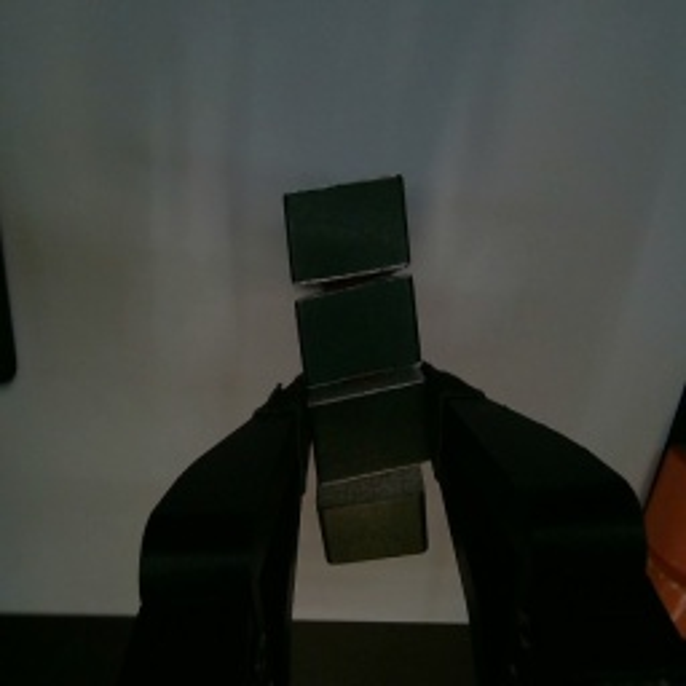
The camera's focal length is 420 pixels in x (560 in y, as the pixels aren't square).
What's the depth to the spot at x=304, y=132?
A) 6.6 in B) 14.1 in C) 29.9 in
A)
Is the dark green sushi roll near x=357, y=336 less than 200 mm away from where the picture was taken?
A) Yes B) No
A)
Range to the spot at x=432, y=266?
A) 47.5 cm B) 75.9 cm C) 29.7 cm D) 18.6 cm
D)
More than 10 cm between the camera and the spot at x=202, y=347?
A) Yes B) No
A)
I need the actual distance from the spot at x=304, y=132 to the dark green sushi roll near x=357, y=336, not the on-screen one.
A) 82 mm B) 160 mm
A)
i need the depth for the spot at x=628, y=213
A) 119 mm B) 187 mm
B)
